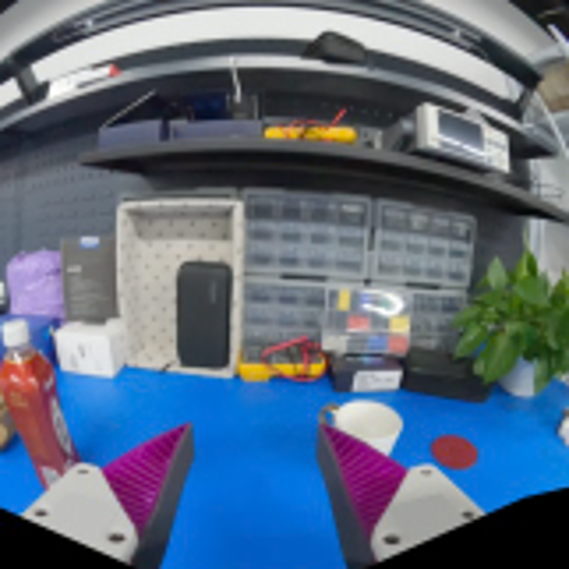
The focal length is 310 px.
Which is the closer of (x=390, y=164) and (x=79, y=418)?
(x=79, y=418)

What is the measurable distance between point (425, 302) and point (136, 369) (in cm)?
68.5

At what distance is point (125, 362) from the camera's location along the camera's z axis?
61.0 cm

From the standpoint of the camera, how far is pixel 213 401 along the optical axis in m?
0.52

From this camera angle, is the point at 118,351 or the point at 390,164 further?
the point at 118,351

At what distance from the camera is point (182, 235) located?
0.63m

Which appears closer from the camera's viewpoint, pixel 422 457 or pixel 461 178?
pixel 422 457

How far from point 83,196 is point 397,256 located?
2.937ft

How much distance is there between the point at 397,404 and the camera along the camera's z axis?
1.762 feet

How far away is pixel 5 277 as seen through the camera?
2.660 feet

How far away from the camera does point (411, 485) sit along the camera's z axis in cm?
8.0

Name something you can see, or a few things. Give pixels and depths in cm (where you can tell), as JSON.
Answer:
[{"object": "white cup", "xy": [372, 429], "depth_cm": 38.3}, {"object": "red bottle", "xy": [30, 404], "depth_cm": 19.7}, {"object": "plant", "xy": [528, 326]}, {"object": "blue table", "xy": [245, 443], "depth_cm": 41.0}]

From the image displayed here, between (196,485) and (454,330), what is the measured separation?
692mm

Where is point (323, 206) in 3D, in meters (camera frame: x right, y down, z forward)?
(0.084, -0.165, 0.638)

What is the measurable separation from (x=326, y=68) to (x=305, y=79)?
73 millimetres

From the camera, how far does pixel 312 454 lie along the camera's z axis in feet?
1.30

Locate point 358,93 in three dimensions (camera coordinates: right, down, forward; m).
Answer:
(0.195, -0.474, 0.641)

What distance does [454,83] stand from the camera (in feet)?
2.22
